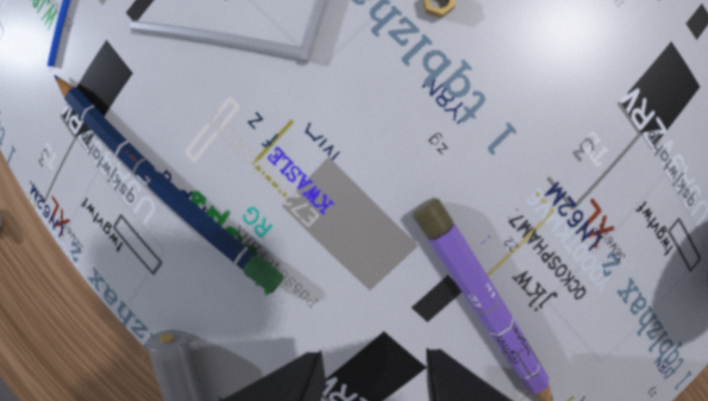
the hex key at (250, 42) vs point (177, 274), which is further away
Point (177, 274).
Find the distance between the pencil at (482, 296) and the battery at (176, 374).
119 mm.
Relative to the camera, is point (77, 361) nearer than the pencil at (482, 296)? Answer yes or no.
No.
